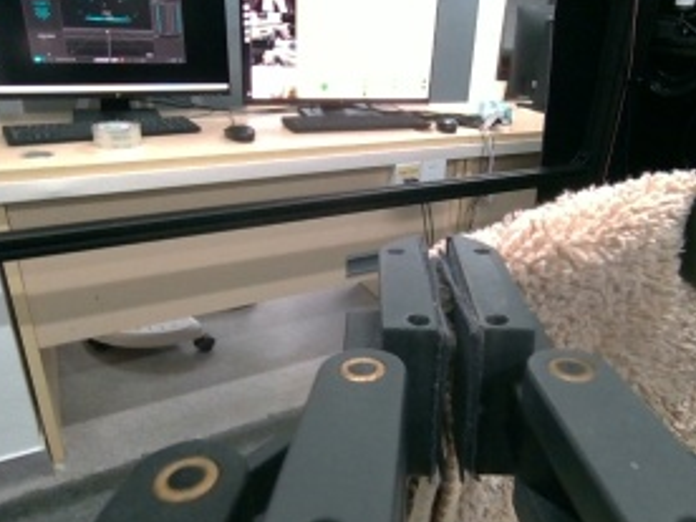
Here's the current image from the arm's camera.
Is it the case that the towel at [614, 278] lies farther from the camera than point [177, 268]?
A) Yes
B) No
B)
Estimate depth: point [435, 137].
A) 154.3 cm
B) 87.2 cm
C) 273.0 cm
A)
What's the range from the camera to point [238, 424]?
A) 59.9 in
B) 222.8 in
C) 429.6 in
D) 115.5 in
A)
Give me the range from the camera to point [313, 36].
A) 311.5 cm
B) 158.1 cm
B)
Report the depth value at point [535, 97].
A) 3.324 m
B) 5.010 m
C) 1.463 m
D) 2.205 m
D)
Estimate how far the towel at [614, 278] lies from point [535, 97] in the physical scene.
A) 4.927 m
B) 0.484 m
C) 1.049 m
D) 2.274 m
D)
